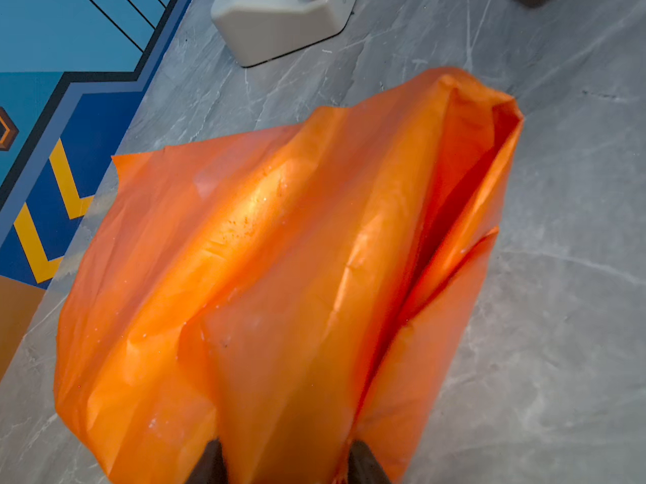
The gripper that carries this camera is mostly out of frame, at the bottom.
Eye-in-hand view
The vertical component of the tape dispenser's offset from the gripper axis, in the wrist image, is 5.2 in up.
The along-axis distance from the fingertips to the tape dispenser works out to 10.2 in.
